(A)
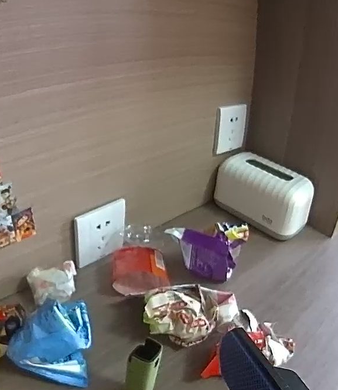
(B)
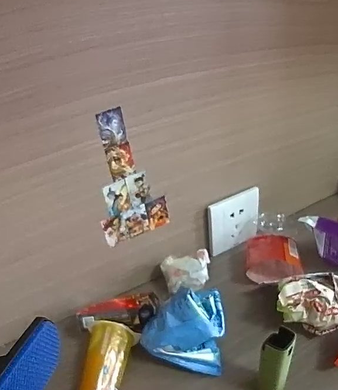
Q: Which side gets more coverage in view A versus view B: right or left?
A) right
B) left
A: A
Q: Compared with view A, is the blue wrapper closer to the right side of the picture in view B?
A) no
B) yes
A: B
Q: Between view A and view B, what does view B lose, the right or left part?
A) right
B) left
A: A
